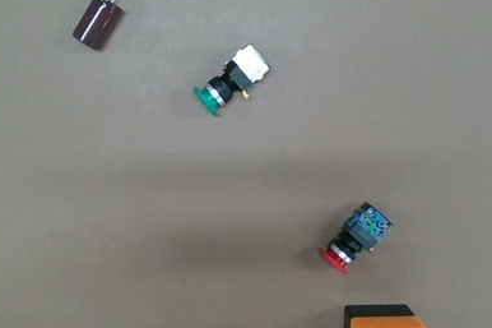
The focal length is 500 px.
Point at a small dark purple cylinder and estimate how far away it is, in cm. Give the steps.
Location: (103, 13)
Edge pixels: (84, 13), (112, 29)
Size in pixels = √((112 − 84)² + (29 − 13)²) = 32 px
Actual size ≈ 3.2 cm
Depth = focal length × actual size ÷ size in pixels = 500 × 3.2 ÷ 32 = 50.0 cm
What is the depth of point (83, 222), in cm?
56.4
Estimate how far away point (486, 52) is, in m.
0.536
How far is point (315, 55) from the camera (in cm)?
53.4
